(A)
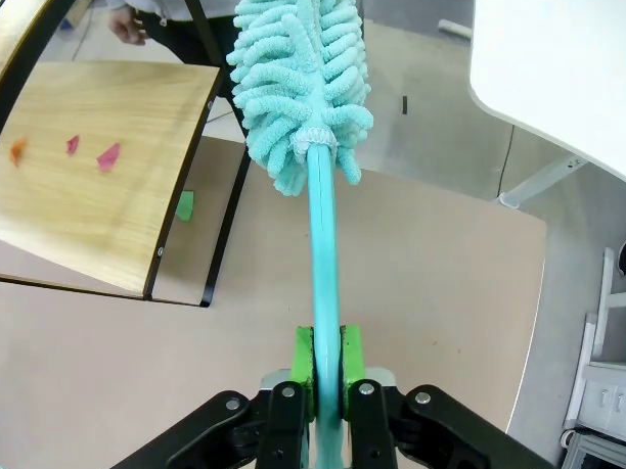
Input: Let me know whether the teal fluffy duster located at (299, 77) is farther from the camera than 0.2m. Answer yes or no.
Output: no
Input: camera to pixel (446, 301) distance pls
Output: Around 0.408m.
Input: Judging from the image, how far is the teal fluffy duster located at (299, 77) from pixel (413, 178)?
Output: Around 1.283m, point to point.
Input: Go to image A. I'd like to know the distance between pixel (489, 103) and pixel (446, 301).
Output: ~0.291m
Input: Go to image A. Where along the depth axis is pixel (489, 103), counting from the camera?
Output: Close to 0.468m.
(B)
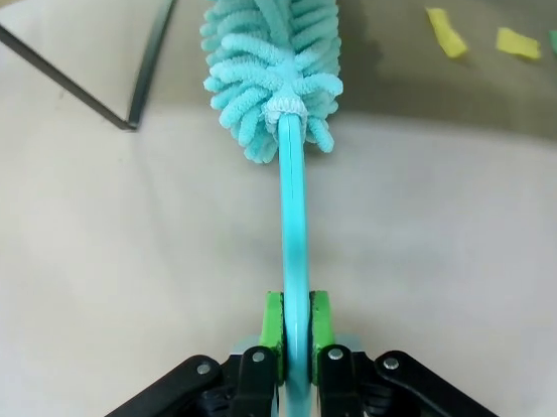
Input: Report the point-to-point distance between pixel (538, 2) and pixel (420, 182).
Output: It's about 0.216m.
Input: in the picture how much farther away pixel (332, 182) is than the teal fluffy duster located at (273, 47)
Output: Estimated 0.080m.
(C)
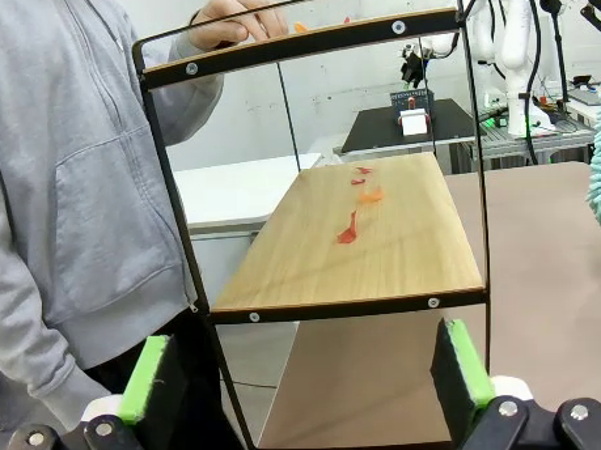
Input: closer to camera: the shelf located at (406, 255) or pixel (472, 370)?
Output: Pixel (472, 370) is in front.
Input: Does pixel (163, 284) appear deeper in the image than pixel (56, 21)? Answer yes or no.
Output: yes
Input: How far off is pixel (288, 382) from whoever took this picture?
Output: The depth is 0.493m.
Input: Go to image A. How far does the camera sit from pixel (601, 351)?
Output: Close to 1.161m.
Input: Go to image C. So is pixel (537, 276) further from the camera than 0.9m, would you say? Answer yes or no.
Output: no
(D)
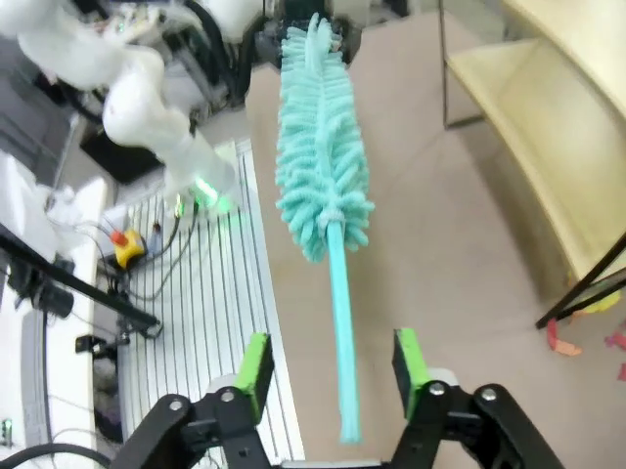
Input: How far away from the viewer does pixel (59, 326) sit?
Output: Maybe 0.744m.
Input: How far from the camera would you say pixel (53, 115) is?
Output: That's 2.876m.
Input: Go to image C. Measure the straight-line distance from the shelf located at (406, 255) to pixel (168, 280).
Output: Best guess: 0.342m.
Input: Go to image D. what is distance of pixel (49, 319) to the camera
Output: Roughly 0.770m.
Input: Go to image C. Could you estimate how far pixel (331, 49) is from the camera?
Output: Approximately 0.280m.
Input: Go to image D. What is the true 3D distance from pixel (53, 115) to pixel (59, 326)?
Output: About 3.366m.
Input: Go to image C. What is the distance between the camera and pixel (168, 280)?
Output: It's about 0.596m away.
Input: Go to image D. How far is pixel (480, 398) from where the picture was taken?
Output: It's 0.093m away.
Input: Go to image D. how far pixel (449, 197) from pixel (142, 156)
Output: It comes to 2.078m.
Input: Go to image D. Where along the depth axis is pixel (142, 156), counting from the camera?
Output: Depth: 2.080m.
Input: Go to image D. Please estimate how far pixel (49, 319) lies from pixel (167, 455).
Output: Straight line: 0.977m.
